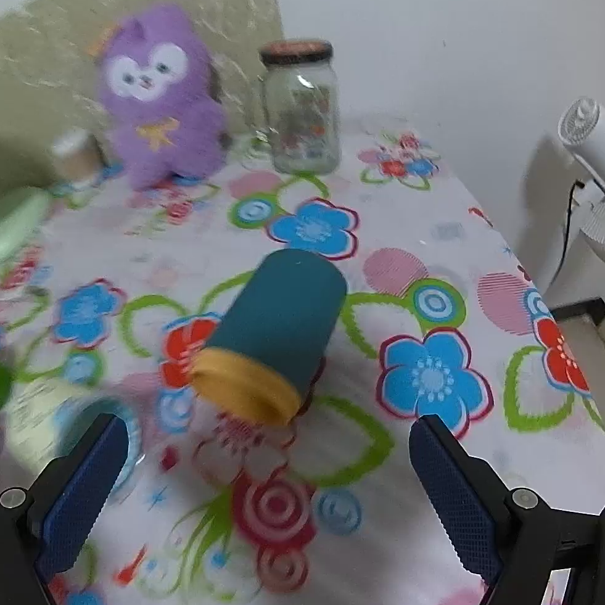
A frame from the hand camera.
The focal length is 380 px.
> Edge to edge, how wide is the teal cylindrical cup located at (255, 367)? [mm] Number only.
61
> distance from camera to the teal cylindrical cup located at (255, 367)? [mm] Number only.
193
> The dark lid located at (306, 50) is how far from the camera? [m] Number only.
0.291
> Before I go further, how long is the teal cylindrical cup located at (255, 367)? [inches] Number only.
4.6
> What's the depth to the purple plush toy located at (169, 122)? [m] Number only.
0.367
